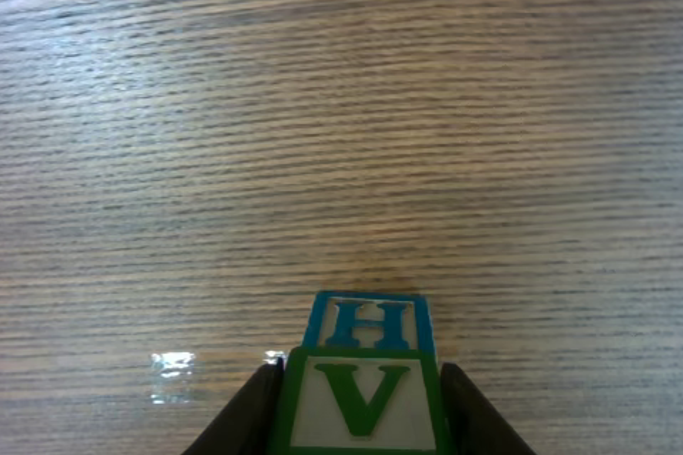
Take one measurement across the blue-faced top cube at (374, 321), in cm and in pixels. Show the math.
True size ≈ 2.8 cm
Edge pixels: (310, 318), (431, 325)
Size in the image = √((431 − 310)² + (325 − 318)²) = 121 px
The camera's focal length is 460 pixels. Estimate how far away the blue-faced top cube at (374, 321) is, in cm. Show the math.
Distance = focal length × true size ÷ size in the image = 460 × 2.8 ÷ 121 = 10.6 cm
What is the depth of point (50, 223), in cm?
12.2
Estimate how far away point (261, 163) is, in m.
0.116
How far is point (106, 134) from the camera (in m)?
0.114
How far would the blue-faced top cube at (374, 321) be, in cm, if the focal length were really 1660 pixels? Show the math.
Distance = focal length × true size ÷ size in the image = 1660 × 2.8 ÷ 121 = 38.4 cm
